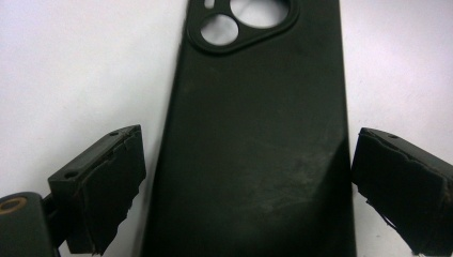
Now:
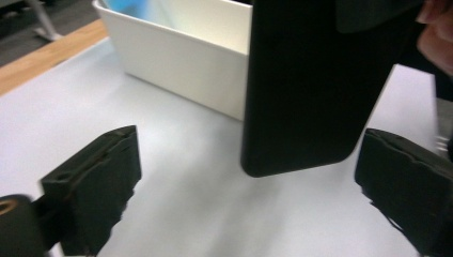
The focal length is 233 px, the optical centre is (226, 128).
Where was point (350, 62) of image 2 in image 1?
moved
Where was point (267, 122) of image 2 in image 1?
moved
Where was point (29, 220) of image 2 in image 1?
on the gripper
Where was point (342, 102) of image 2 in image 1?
moved
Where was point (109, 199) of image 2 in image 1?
on the gripper
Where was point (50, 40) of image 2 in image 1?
out of view
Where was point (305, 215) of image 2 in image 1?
out of view
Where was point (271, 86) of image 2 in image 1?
moved
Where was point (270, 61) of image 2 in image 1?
moved
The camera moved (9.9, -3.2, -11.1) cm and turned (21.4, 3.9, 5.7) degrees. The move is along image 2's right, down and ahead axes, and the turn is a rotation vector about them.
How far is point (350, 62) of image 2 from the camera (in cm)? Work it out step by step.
In image 1: it moved, so can't triangulate
Depth ~ 10.7 cm
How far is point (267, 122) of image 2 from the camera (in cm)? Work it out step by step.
In image 1: it moved, so can't triangulate
Depth ~ 11.6 cm
